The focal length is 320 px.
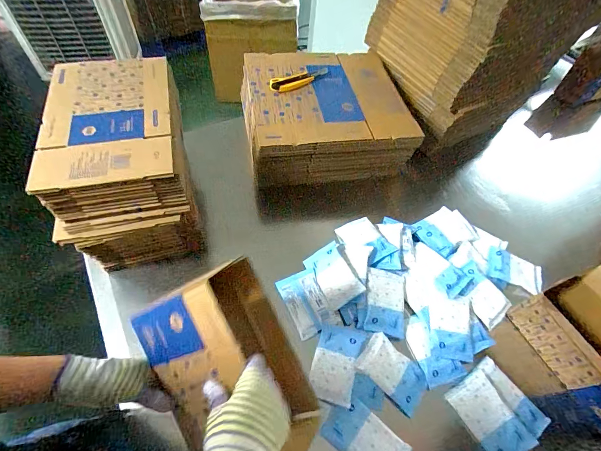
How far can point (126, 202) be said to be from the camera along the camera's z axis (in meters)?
0.580

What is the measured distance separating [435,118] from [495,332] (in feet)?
1.950

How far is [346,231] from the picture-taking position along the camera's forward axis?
0.804 meters

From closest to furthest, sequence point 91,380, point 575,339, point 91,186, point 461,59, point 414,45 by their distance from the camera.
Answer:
point 91,380
point 91,186
point 575,339
point 461,59
point 414,45

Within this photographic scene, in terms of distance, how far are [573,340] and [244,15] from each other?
241.6 centimetres

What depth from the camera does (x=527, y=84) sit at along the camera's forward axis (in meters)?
0.893

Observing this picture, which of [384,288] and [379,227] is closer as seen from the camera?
[384,288]

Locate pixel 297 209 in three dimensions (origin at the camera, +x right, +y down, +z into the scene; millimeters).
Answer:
(-11, -51, 999)

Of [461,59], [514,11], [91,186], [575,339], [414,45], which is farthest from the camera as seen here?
[414,45]

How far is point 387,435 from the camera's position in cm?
55.3

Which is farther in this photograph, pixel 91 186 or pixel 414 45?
pixel 414 45

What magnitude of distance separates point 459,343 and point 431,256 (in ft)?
0.646

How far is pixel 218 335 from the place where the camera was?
1.255 feet

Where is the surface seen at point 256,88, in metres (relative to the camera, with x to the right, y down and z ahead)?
(-0.124, -0.387, 0.910)

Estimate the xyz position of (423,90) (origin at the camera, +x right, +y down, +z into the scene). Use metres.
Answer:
(0.361, -0.395, 0.944)

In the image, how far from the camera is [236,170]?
3.133 feet

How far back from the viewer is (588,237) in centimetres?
106.9

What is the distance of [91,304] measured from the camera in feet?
6.729

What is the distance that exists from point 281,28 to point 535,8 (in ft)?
5.772

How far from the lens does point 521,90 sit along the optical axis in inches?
35.51

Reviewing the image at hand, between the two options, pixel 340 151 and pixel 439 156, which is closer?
pixel 340 151

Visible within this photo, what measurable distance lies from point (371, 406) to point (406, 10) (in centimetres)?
105.0

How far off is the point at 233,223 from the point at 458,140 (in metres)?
0.741
